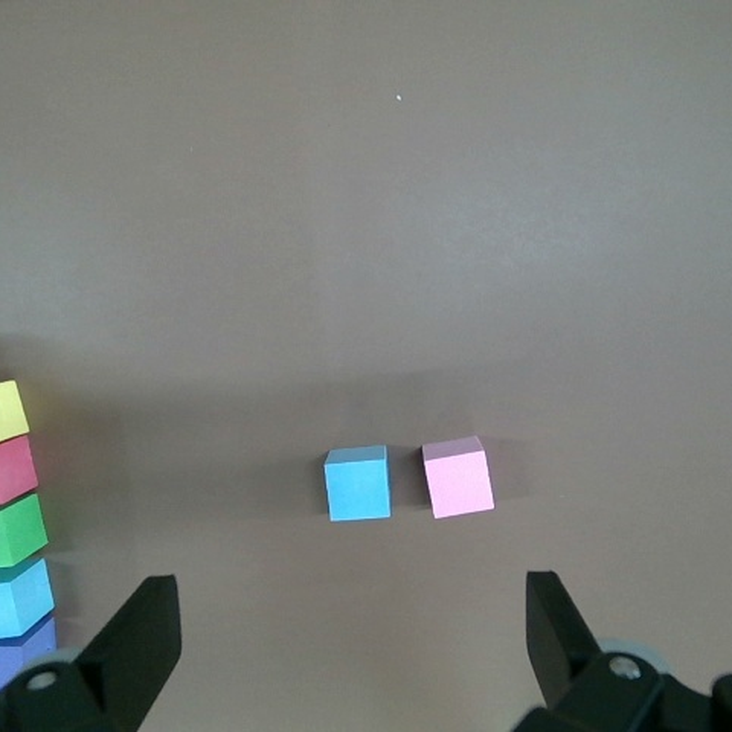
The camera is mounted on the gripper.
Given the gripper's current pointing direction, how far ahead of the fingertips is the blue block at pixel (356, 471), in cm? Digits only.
41.5
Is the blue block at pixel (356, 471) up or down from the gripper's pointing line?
down
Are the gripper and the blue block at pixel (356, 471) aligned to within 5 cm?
No.
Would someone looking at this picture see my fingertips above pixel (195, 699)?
Yes.
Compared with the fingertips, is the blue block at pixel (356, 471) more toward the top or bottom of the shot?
Top.
